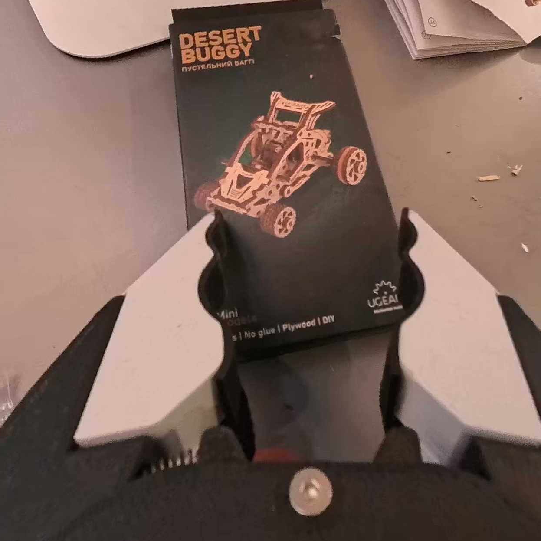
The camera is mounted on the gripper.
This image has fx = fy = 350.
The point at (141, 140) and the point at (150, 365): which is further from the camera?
the point at (141, 140)
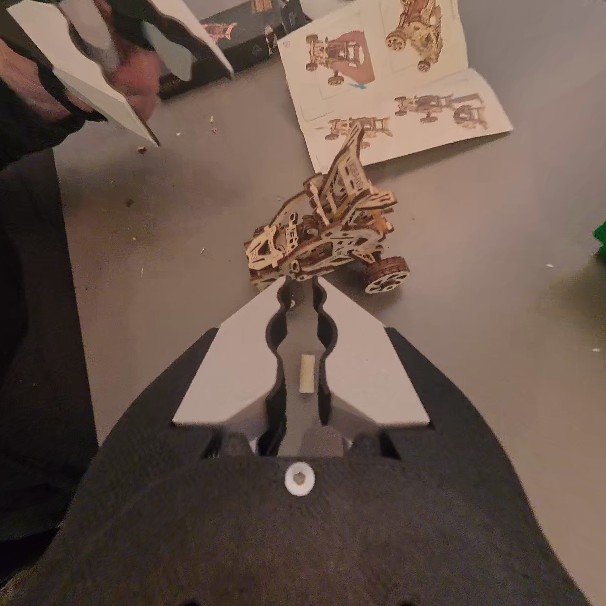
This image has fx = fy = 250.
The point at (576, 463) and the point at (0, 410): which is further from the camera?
the point at (0, 410)
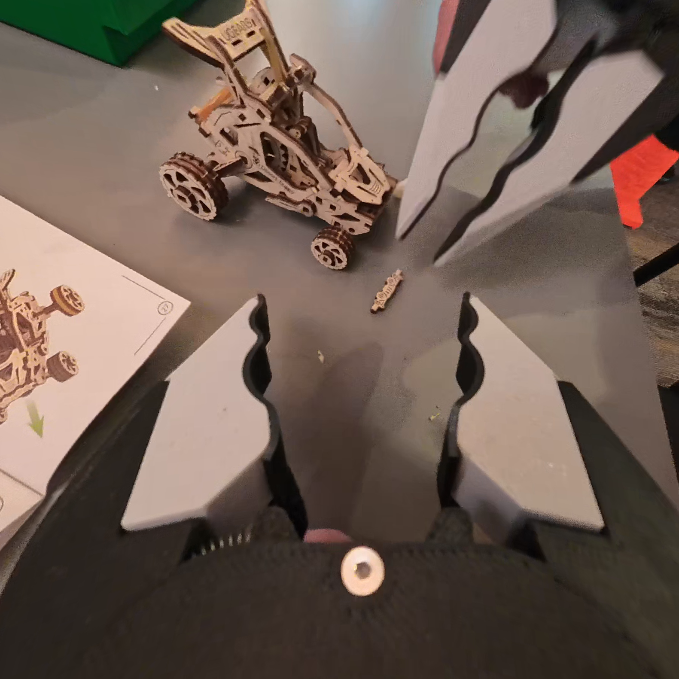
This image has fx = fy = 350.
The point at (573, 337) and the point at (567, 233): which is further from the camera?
the point at (567, 233)
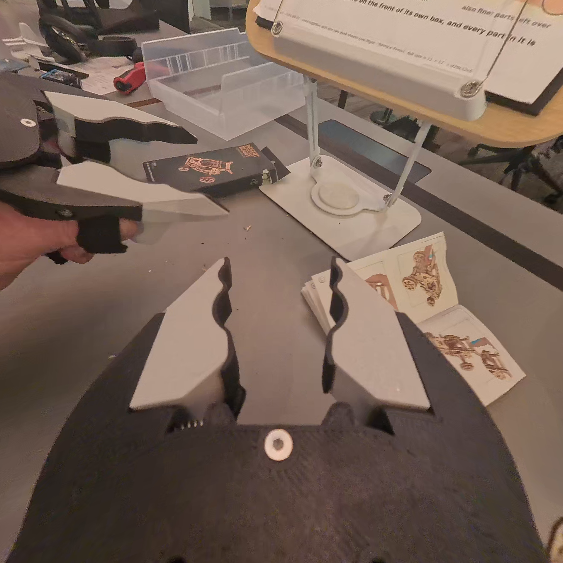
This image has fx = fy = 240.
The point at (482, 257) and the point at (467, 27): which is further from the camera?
the point at (482, 257)
